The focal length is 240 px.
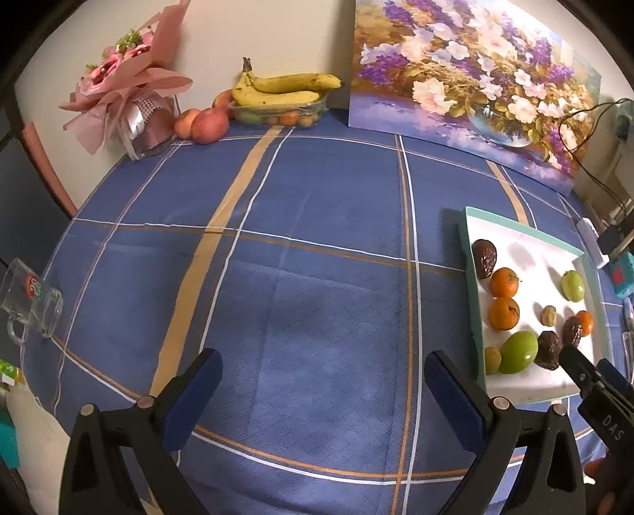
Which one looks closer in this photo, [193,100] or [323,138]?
[323,138]

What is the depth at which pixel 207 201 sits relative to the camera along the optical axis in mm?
292

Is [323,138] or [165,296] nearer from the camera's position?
[165,296]

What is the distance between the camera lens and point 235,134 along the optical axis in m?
0.39

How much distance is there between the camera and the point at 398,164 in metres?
0.33

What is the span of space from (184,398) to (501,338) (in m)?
0.27

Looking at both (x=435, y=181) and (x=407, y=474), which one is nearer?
(x=407, y=474)

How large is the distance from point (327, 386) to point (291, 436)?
0.173ft

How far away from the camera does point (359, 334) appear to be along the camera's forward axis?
0.686 feet

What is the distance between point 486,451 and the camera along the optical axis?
1.65 inches

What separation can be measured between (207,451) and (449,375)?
0.647 ft

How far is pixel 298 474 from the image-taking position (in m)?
0.15

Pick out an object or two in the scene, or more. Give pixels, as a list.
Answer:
- glass mug (30,305)
- pink bouquet (127,99)

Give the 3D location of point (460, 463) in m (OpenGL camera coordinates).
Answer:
(0.126, -0.166, -0.144)

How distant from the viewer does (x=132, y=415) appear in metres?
0.05

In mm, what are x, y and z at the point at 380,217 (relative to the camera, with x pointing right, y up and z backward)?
(71, 73, -275)

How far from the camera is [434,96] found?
12.21 inches

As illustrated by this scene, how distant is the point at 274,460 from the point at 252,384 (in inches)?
2.73
